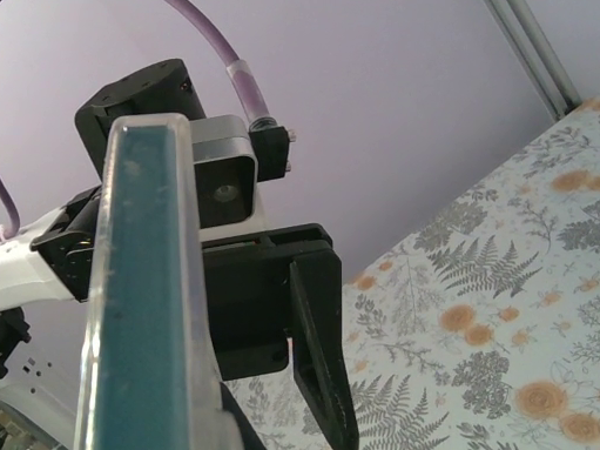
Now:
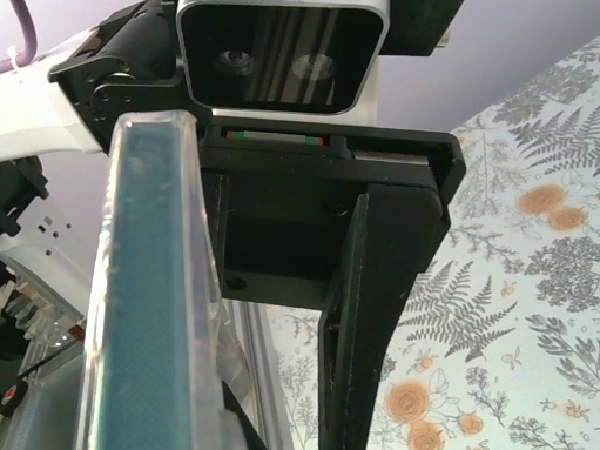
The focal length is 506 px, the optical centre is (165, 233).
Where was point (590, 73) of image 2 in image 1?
[480, 209]
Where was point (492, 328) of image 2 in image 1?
[431, 436]
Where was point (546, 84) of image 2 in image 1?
[450, 216]
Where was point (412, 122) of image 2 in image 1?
[348, 248]
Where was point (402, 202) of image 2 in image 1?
moved
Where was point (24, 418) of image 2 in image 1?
out of view
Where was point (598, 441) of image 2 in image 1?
out of view
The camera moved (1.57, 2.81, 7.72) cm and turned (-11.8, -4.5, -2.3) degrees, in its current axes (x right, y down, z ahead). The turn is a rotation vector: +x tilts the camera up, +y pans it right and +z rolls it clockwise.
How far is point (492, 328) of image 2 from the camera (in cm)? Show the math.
In image 1: (431, 436)
Lens distortion: small
Corrected for the turn = (431, 436) rotated by (11.8, 4.5, 2.3) degrees = (459, 340)
Disparity in x = 459 - 492 = -33 px
Pixels from centre = 459 - 165 = 294 px
Depth = (focal length * move right - pixels from centre * move ahead) / disparity = (506 * 1.57 - 294 * 7.72) / (-33) = (794.42 - 2269.68) / (-33) = -1475.26 / (-33) = 44.7 cm
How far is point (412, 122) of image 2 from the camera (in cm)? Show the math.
In image 1: (348, 248)
Lens distortion: small
Corrected for the turn = (348, 248) rotated by (11.8, 4.5, 2.3) degrees = (399, 150)
Disparity in y = 150 - 122 = 28 px
Pixels from centre = 150 - 233 = -83 px
Depth = (focal length * move down - pixels from centre * move ahead) / disparity = (506 * 2.81 - (-83) * 7.72) / 28 = (1421.86 - (-640.76)) / 28 = 2062.62 / 28 = 73.7 cm
